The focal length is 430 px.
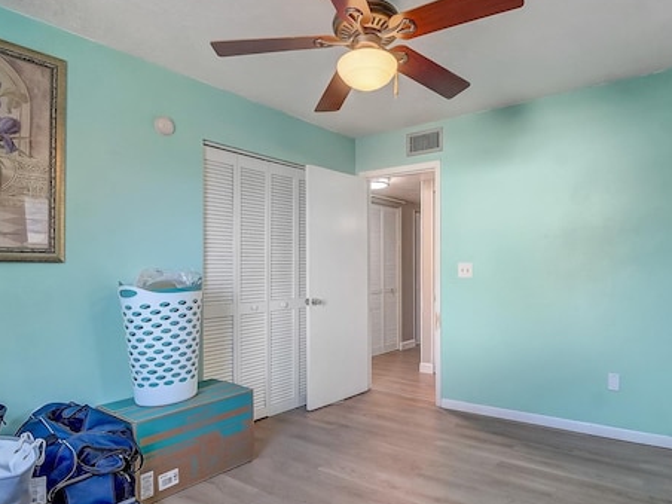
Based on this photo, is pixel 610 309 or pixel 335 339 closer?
pixel 610 309

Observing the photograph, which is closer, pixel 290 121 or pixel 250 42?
pixel 250 42

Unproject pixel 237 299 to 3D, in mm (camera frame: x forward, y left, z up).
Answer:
(3282, 726, -365)

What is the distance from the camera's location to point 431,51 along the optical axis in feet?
8.11

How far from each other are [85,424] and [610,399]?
319 cm

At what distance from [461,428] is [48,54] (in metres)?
3.41

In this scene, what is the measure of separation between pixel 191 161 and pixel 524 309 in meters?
2.64

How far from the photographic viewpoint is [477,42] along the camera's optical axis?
235cm

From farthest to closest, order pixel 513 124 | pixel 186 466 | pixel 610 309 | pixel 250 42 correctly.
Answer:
1. pixel 513 124
2. pixel 610 309
3. pixel 186 466
4. pixel 250 42

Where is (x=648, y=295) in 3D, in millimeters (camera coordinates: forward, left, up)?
(2628, -2082, -287)

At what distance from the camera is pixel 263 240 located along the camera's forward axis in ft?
11.5

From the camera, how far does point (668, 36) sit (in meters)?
2.21

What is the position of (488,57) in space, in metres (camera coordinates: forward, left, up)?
(2.52, -0.92, 1.16)

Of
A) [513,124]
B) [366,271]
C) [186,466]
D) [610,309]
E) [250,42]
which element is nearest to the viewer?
[250,42]

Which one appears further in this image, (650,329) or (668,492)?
(650,329)

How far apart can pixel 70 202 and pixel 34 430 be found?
114 centimetres

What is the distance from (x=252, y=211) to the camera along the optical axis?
3427 mm

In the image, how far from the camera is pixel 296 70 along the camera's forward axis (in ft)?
9.18

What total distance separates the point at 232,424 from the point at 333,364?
1.34 metres

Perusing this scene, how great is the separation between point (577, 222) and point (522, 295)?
67 cm

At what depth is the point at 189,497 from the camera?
2.25 m

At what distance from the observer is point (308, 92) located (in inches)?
125

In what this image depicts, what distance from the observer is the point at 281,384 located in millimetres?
3585
